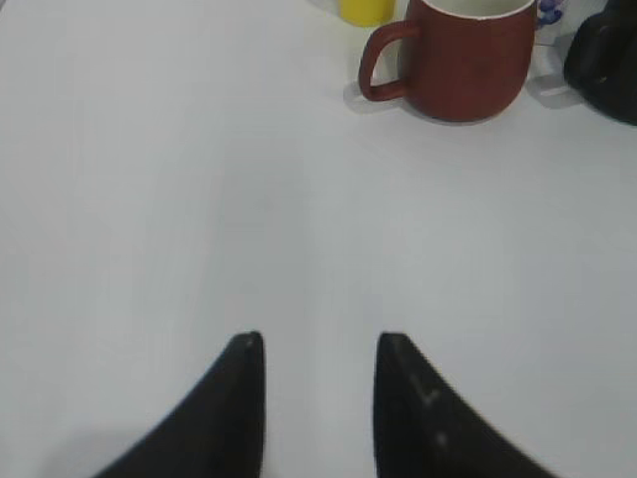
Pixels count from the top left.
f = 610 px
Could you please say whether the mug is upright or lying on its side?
Upright
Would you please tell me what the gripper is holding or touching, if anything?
The gripper does not appear to be holding or touching anything.
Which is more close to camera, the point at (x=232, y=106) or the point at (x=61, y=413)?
The point at (x=61, y=413).
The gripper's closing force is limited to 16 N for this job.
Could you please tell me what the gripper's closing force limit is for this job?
16 N
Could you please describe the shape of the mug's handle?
It is a curved loop, somewhat like the letter C.
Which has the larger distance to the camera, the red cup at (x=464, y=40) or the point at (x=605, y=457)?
The red cup at (x=464, y=40).
